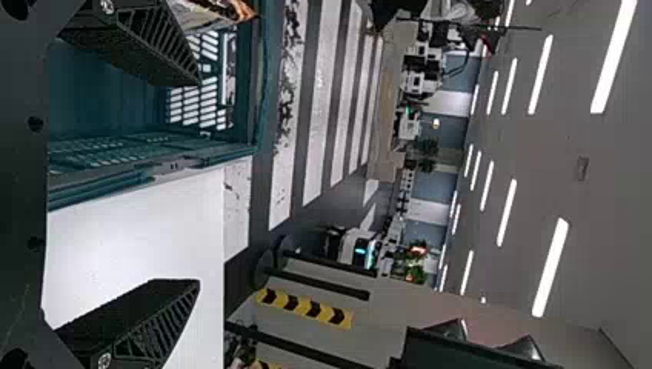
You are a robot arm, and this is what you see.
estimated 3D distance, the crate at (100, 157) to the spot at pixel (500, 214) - 7.18 m
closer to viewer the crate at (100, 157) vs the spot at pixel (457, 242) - The crate at (100, 157)
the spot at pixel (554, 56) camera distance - 5.00 m
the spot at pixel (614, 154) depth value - 2.94 m
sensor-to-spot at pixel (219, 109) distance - 0.44 m
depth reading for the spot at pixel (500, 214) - 6.47 m
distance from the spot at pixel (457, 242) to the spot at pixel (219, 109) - 11.47 m
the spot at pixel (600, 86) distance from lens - 3.37 m
